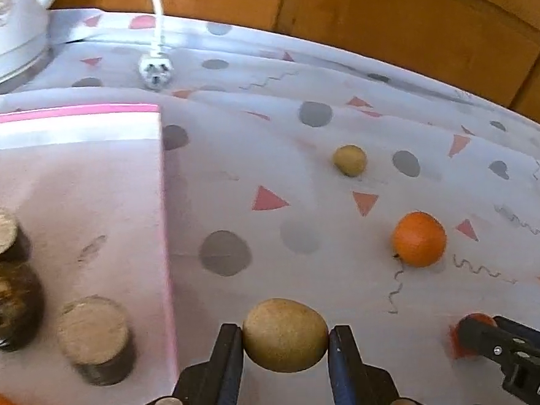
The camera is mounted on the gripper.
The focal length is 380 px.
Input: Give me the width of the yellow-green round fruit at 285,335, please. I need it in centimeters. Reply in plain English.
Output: roughly 2.6 cm
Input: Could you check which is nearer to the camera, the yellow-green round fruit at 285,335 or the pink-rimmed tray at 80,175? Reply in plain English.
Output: Closer: the yellow-green round fruit
